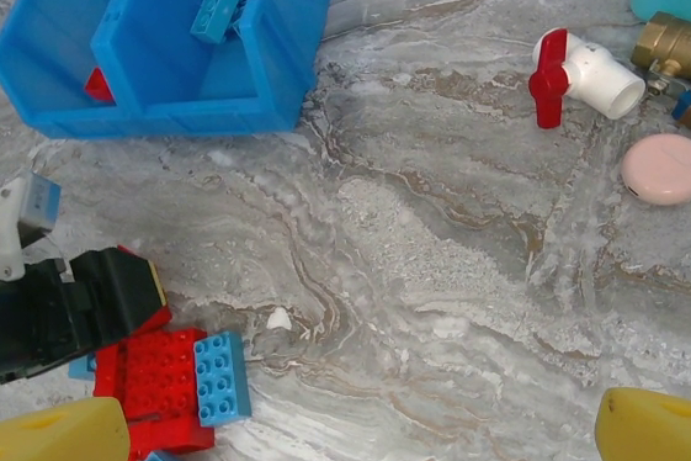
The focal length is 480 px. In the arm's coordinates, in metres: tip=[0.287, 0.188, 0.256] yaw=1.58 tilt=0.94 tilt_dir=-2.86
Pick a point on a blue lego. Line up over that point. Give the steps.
Blue lego: pixel (222, 383)
Spot straight below the gripper: (495, 447)
Error right in the picture ~ -0.185 m
Error up in the picture ~ 0.047 m
Picture right, in the arm's axes = (cos(yaw), sin(yaw)) = (cos(1.58), sin(1.58)) = (-0.009, 1.000)
Picture up, in the arm's axes = (-sin(yaw), cos(yaw)) = (-1.000, -0.009)
Move = error right * picture right + error up * picture up = -0.185 * (-0.009, 1.000) + 0.047 * (-1.000, -0.009) = (-0.045, -0.185) m
New position = tip + move = (0.287, 0.188) + (-0.045, -0.185) = (0.242, 0.003) m
Distance to move = sqrt((-0.045)**2 + (-0.185)**2) = 0.190 m
Already lined up (within 0.02 m)? 0.190 >= 0.02, so no
